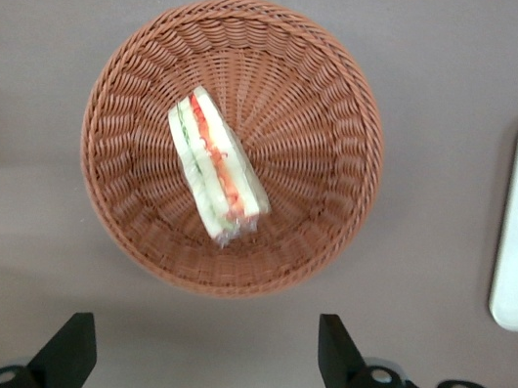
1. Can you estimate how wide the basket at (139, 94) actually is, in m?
approximately 0.286 m
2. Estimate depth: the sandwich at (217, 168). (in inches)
approximately 12.8 in
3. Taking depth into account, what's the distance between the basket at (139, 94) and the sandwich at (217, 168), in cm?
approximately 13.1 cm
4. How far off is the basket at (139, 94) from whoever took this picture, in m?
approximately 0.387 m
